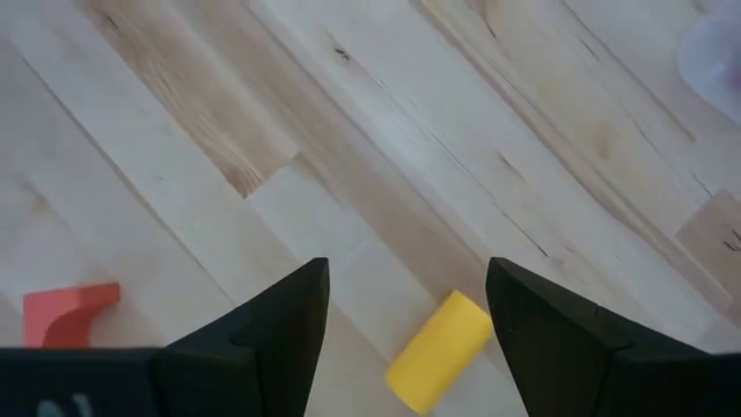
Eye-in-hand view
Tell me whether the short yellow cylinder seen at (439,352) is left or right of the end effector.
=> Right.
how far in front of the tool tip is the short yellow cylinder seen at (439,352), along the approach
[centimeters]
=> Roughly 5.9 cm.
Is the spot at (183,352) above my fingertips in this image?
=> No.
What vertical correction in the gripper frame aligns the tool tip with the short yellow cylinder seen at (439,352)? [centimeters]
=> Down 8.0 cm.
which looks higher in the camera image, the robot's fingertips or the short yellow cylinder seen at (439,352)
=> The robot's fingertips.
